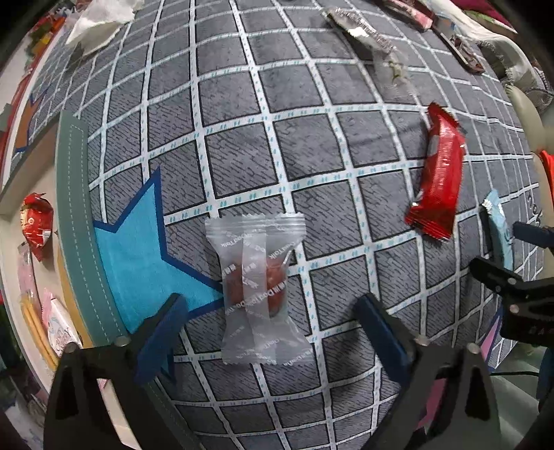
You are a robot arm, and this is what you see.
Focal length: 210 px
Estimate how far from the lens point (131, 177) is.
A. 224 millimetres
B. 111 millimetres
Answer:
B.
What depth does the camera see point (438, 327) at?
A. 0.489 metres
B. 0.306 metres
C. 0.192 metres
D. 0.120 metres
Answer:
D.
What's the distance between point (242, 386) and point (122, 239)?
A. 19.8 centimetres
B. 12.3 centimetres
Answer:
B.
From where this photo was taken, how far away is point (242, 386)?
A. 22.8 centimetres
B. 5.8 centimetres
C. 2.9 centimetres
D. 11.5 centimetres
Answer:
D.
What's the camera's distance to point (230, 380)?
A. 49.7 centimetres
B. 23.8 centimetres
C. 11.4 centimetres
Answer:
C.
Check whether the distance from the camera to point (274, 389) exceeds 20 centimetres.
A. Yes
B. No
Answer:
B.
